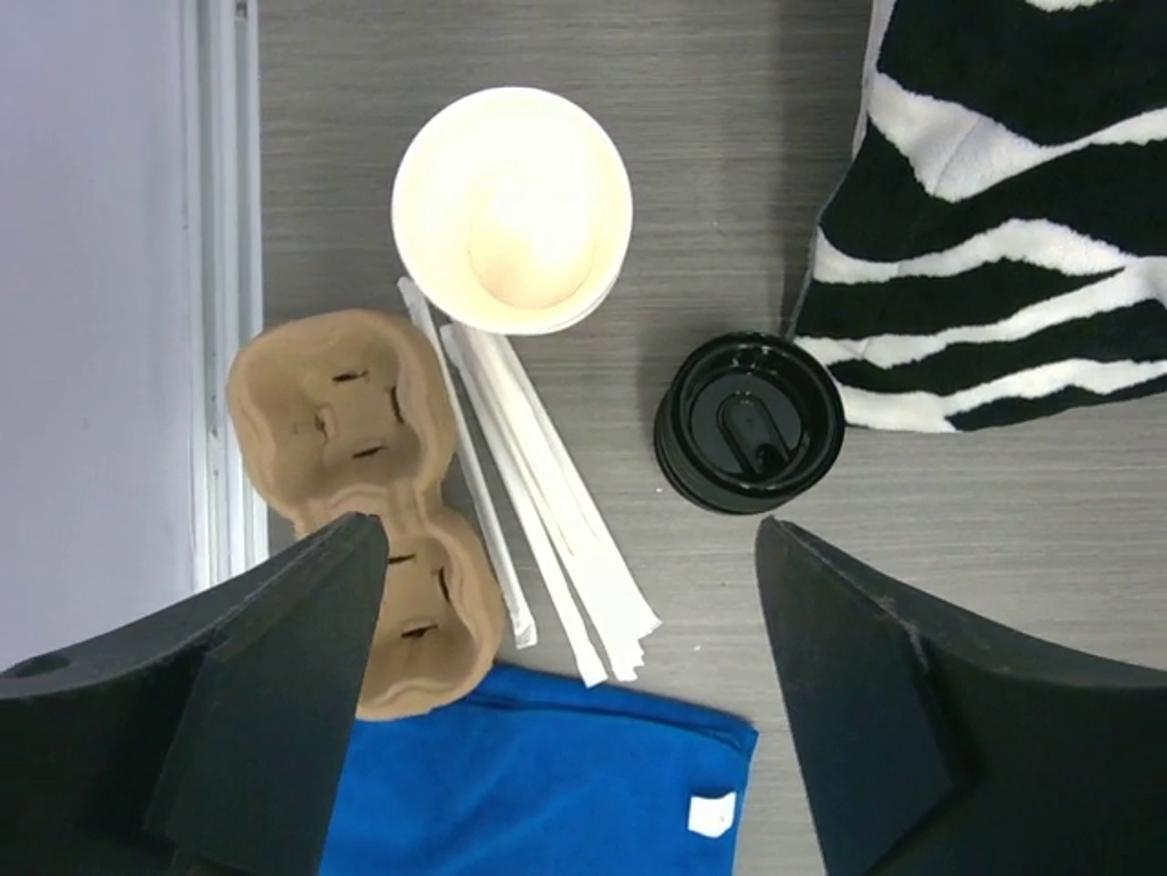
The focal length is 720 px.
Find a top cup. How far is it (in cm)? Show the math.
Pixel: (513, 190)
Edge pixels: (512, 88), (512, 333)
Span in pixels = 333 - 88 = 245 px
Actual span ≈ 9.0 cm
Depth = focal length * actual span / span in pixels = 720 * 9.0 / 245 = 26.4 cm
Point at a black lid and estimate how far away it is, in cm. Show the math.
Pixel: (748, 433)
Edge pixels: (706, 506), (795, 345)
Span in pixels = sqrt((795 - 706)^2 + (506 - 345)^2) = 184 px
Actual span ≈ 9.6 cm
Depth = focal length * actual span / span in pixels = 720 * 9.6 / 184 = 37.6 cm
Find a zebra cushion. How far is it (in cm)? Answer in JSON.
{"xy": [987, 291], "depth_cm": 33.8}
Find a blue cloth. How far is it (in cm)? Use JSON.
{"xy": [540, 776], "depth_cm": 43.8}
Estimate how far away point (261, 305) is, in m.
0.439
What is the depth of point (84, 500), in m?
0.374
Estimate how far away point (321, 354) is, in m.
0.376
